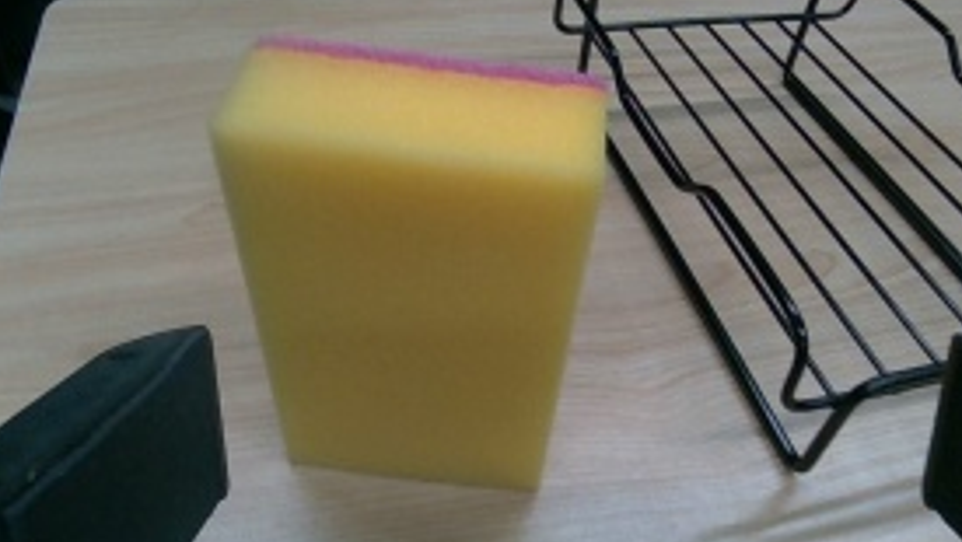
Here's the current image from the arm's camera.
Operator: Quick check: the sponge wider than 0.1 metres?
Robot: No
Operator: Looking at this photo, what's the depth of the rack? In m, please. Use a full sentence.
Robot: The camera sees the rack at a depth of 0.287 metres.
Operator: From where this photo was taken, how far away is the sponge? In m, please. Tell me briefly.
Robot: The depth of the sponge is 0.131 metres.
Operator: Give the 3D distance separating the rack at (855, 250) and the sponge at (411, 166). In m, please. Use a full sentence.
Robot: The direct distance between the rack at (855, 250) and the sponge at (411, 166) works out to 0.217 metres.
